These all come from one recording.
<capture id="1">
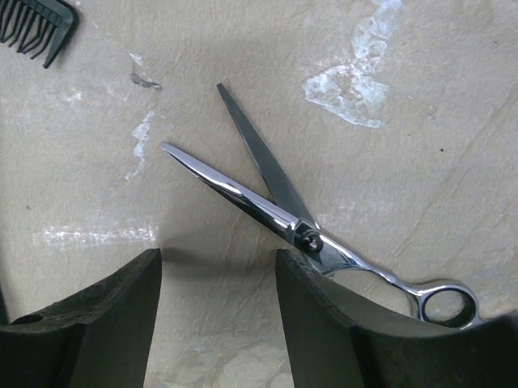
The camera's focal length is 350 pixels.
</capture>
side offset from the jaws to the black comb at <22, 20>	left: 0.07 meters
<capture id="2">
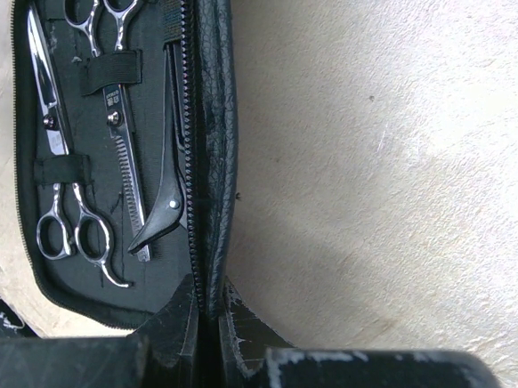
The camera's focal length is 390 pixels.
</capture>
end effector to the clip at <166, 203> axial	0.04 meters
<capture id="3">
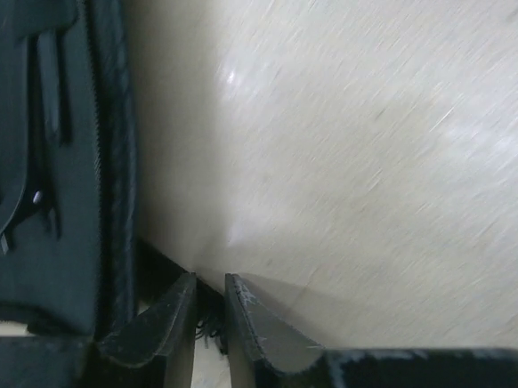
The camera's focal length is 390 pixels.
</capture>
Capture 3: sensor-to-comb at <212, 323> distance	0.16 meters
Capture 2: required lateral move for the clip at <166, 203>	left
